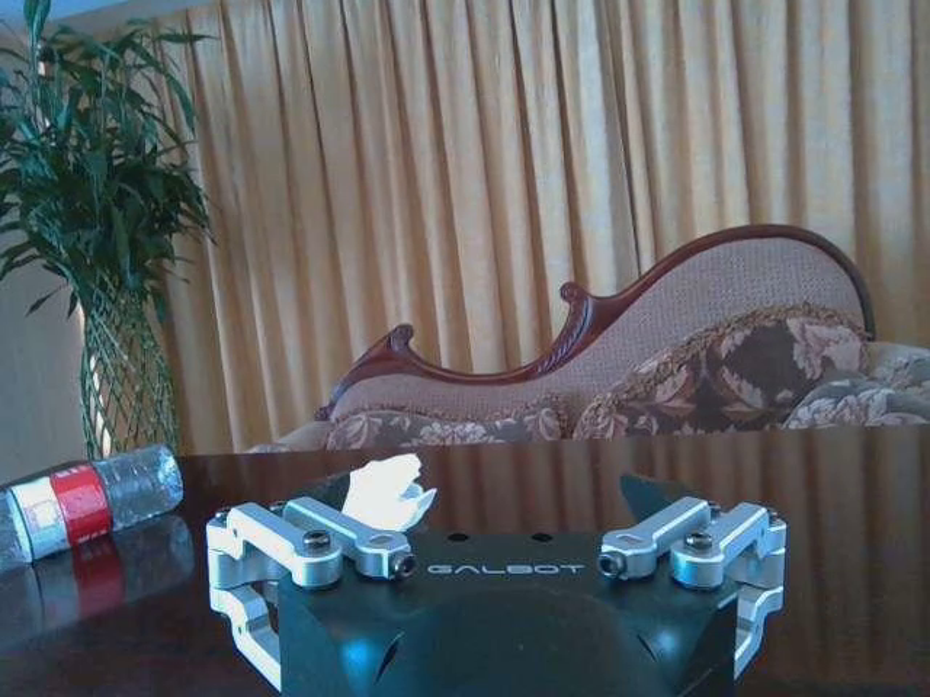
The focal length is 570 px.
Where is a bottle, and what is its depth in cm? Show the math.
Location: (87, 501)
Endpoints: (71, 467), (95, 536)
Span in pixels = √((95 − 71)² + (536 − 467)²) = 73 px
Actual span ≈ 6.0 cm
Distance = focal length × actual span ÷ span in pixels = 570 × 6.0 ÷ 73 = 46.8 cm
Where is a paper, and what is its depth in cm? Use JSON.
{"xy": [385, 488], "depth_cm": 41.1}
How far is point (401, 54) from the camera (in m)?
2.303
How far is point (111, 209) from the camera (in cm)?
184.4
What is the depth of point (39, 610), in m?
0.365
